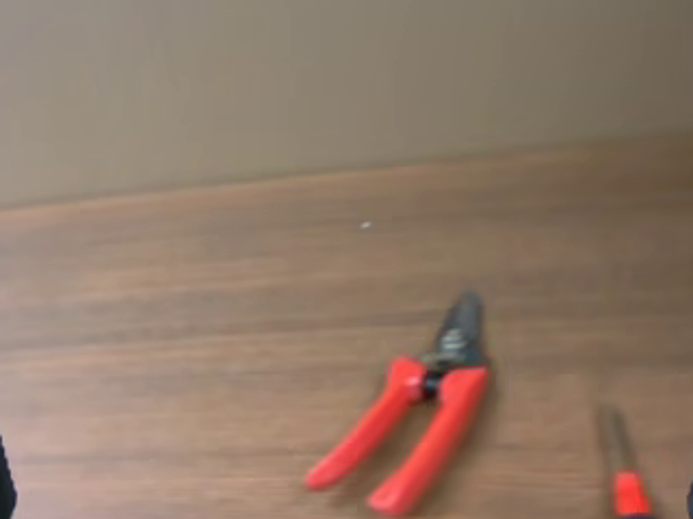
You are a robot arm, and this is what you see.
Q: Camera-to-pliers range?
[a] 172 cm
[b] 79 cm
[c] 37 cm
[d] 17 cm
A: c
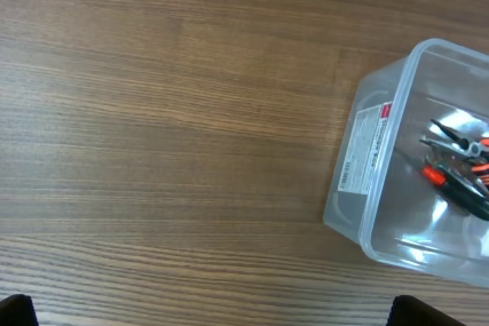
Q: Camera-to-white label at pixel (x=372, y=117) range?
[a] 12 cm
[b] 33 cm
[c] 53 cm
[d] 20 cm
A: b
